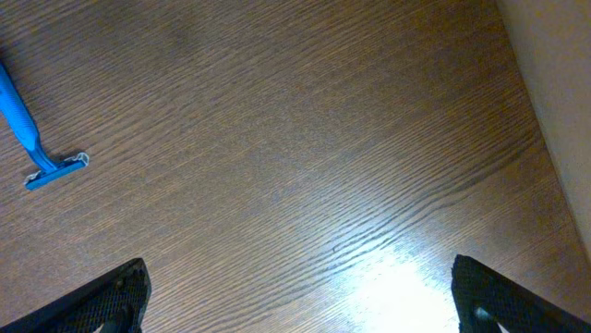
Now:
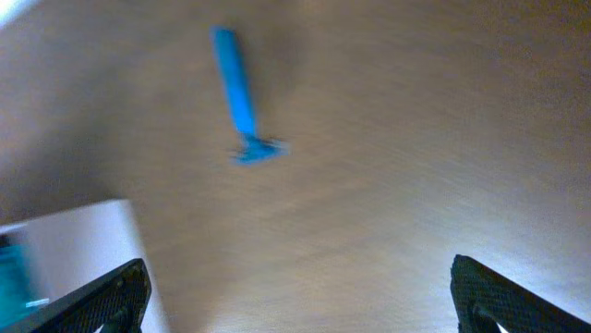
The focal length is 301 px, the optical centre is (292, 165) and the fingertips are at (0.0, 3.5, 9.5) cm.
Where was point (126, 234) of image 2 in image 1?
out of view
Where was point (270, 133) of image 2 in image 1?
[63, 145]
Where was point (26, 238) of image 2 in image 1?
out of view
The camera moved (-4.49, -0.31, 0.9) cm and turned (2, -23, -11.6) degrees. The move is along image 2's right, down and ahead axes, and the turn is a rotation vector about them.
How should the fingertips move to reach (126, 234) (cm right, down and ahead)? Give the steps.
Match in image 1: out of view, so can't triangulate
Estimated depth ≈ 29.2 cm
Right of the camera ≈ -16.3 cm
Down from the camera ≈ 6.7 cm
Offset = (right, down, depth) − fingertips = (-16.3, 6.7, 29.2) − (0.0, 3.5, 9.5) = (-16.3, 3.2, 19.7) cm
Between the fingers? no
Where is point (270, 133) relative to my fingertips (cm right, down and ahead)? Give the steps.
Match in image 1: (63, 145)
Lens distortion: small
Corrected for the turn = (63, 145) rotated by (-2, 23, 11.6) degrees = (221, 132)
Parallax in x = 221 − 270 = -49 px
Pixels from centre = 221 − 292 = -71 px
Depth = (focal length × move right − pixels from centre × move ahead) / parallax = (301 × (-4.49) − (-71) × 0.9) / (-49) = (-1351.49 − (-63.9)) / (-49) = -1287.59 / (-49) = 26.3 cm
Right of the camera = (x − centre x) × depth / focal length = (270 − 292) × 26.3 / 301 = -1.9 cm
Down from the camera = (y − centre y) × depth / focal length = (133 − 165) × 26.3 / 301 = -2.8 cm
Offset = (right, down, depth) − fingertips = (-1.9, -2.8, 26.3) − (0.0, 3.5, 9.5) = (-1.9, -6.3, 16.8) cm
Between the fingers? no
